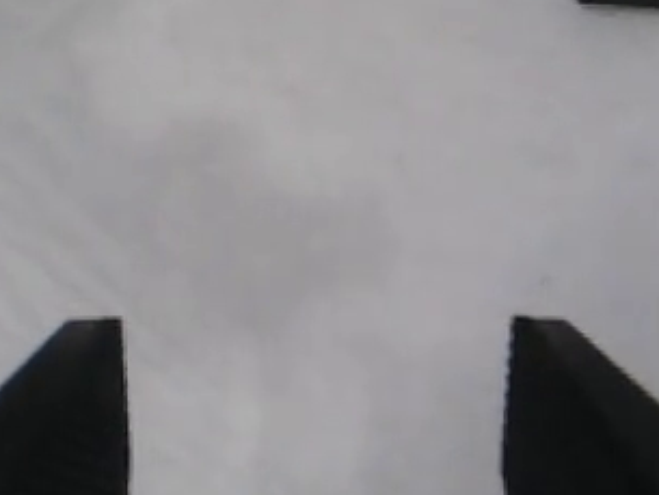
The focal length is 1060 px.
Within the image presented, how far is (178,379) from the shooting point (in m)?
0.30

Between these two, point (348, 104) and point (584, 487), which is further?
point (348, 104)

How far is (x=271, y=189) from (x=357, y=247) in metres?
0.03

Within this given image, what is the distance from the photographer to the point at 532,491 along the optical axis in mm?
113

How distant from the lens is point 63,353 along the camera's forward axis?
0.11 m

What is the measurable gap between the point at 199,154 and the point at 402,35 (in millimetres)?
74

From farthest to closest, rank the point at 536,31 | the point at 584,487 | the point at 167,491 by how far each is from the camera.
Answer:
the point at 536,31 > the point at 167,491 > the point at 584,487

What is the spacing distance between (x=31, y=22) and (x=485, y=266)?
0.15 meters

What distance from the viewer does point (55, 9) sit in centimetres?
31.6

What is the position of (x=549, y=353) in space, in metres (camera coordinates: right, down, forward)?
(0.022, 0.010, 0.107)

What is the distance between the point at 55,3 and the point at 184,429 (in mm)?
132

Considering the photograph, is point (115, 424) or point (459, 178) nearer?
point (115, 424)

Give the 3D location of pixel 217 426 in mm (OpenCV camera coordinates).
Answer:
(-31, 48, 299)

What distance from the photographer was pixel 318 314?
1.010ft

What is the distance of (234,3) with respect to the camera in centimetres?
32.3

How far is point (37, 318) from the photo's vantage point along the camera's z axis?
29.9 cm

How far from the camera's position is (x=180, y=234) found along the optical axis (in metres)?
0.31

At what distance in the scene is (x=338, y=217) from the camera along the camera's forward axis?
314 mm

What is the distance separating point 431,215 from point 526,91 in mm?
50

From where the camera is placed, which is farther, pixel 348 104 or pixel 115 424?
pixel 348 104

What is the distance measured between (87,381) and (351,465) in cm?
20.7

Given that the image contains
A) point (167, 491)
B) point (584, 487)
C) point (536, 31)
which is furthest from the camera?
point (536, 31)

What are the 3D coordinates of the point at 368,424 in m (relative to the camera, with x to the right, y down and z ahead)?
(0.011, 0.048, 0.304)
